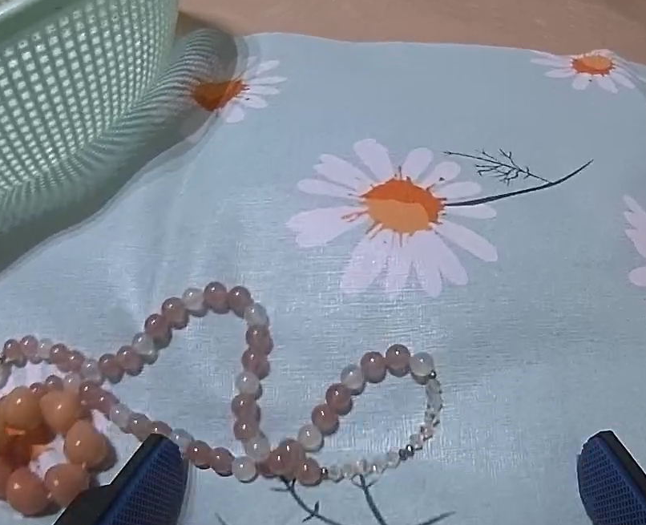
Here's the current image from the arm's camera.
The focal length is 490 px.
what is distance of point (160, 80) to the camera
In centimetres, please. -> Somewhere near 19.8 centimetres.
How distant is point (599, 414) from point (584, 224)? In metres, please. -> Roughly 0.065 metres in a straight line.
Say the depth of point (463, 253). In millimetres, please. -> 137 millimetres from the camera.
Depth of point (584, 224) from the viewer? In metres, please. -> About 0.143 metres from the camera.
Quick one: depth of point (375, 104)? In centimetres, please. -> The camera is 18.2 centimetres from point (375, 104).
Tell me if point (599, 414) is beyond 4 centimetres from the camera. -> Yes.
